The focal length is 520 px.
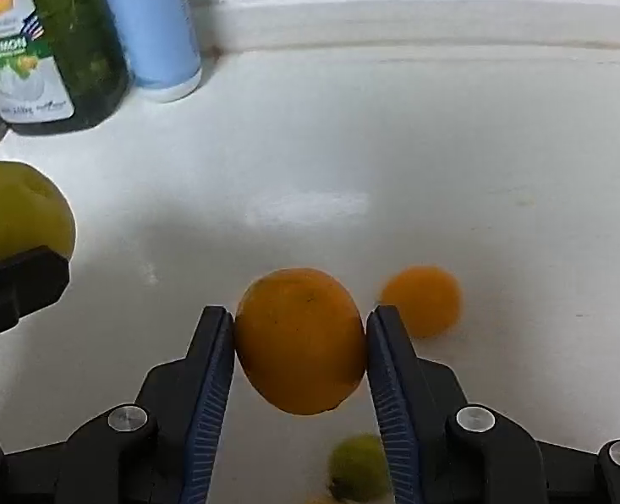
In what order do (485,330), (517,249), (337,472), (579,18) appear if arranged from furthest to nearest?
(579,18) → (517,249) → (485,330) → (337,472)

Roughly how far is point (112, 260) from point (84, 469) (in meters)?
0.242

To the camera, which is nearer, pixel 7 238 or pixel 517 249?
pixel 7 238

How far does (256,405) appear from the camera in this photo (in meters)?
0.230

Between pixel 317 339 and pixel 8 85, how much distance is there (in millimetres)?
361

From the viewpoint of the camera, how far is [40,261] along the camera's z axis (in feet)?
0.445

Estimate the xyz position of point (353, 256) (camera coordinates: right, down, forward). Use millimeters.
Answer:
(23, 3, 280)

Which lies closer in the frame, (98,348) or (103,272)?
(98,348)

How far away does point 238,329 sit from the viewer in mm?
123

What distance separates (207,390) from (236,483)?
0.441ft

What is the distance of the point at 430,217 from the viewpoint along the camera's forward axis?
0.291 meters

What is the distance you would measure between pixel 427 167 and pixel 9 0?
30.9 centimetres

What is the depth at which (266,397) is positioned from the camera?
12.3 centimetres

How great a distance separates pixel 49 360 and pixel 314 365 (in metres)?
0.199

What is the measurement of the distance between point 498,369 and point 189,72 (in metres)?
0.310

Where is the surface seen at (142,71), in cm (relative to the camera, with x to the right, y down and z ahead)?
(-13.0, -13.7, 37.1)

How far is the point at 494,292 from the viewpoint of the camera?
0.836 ft

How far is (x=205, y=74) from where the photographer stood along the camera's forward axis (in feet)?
1.374

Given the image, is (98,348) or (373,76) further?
(373,76)

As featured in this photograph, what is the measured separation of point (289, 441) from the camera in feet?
0.713

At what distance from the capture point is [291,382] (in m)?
0.116

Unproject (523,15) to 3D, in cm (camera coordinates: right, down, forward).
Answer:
(18.5, -19.6, 38.5)

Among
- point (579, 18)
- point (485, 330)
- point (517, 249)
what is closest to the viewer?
point (485, 330)
